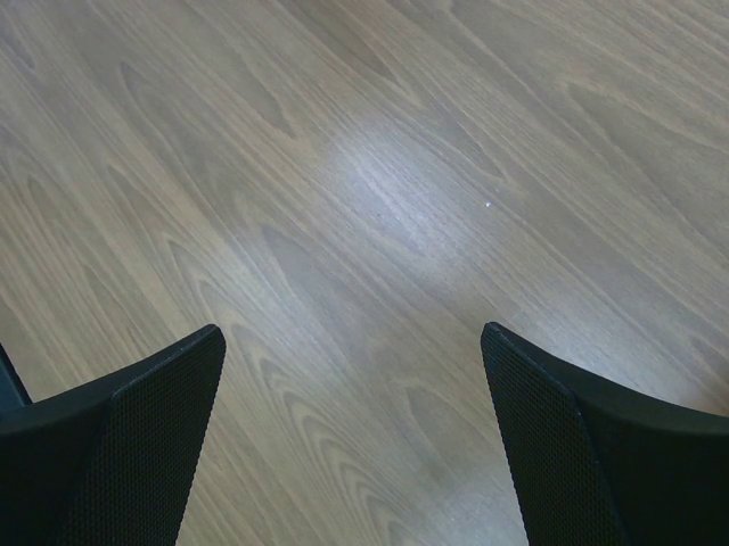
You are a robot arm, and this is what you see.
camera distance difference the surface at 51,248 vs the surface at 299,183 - 58 mm
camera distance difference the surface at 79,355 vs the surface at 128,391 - 275 mm
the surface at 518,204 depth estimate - 287 mm
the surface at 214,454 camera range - 322 mm
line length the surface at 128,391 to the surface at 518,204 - 255 mm
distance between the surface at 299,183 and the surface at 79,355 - 234 mm
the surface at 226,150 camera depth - 354 mm
